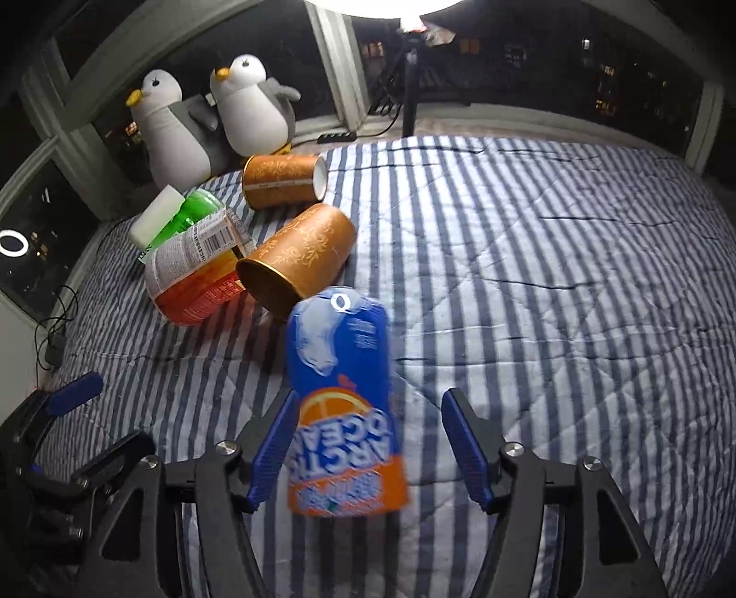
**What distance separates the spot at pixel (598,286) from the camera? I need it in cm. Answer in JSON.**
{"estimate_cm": 19.3}

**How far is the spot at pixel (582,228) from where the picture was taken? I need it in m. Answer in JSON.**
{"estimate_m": 0.226}

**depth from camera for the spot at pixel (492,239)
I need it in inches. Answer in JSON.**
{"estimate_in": 9.4}

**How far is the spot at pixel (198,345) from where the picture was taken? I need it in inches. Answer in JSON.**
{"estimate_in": 9.6}

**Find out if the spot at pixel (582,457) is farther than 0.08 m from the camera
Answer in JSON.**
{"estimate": true}

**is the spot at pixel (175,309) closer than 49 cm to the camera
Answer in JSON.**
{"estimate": true}

